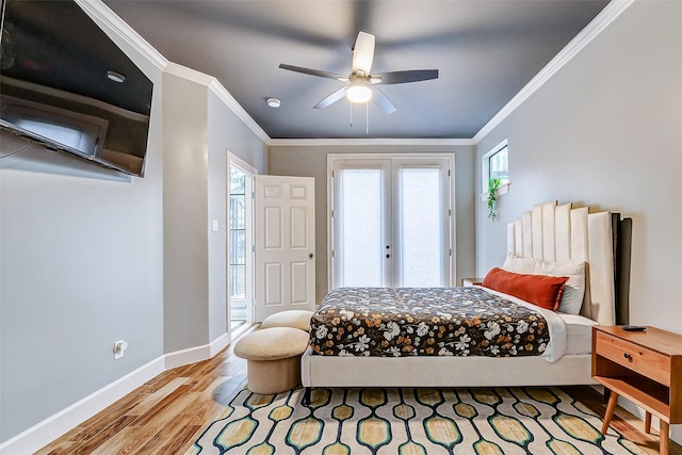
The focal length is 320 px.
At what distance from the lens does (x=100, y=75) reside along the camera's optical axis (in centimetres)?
186

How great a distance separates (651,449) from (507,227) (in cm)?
231

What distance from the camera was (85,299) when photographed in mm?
2027

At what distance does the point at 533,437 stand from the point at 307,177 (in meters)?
3.89

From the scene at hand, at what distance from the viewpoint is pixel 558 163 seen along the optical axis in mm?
2752

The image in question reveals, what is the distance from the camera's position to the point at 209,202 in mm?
3051

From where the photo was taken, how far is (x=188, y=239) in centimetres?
291

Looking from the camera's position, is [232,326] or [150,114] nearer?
[150,114]

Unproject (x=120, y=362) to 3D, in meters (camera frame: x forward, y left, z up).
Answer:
(2.29, 1.57, -0.97)

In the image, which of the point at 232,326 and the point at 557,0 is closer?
the point at 557,0

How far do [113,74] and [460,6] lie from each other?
222 centimetres

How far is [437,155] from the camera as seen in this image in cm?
493

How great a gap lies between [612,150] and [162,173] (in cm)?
342

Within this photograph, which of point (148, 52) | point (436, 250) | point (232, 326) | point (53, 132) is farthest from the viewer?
point (436, 250)

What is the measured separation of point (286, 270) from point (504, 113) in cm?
339

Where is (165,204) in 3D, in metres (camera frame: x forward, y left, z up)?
(2.79, 1.53, 0.20)

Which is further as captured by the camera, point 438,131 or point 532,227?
point 438,131

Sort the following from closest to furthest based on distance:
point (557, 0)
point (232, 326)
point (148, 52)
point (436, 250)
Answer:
point (557, 0) < point (148, 52) < point (232, 326) < point (436, 250)

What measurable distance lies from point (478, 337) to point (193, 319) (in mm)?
2409

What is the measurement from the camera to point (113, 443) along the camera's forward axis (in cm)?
178

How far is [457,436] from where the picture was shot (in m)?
1.80

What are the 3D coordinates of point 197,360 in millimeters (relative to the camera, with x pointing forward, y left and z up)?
(2947, 1320, -1226)

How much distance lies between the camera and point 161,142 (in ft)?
9.04
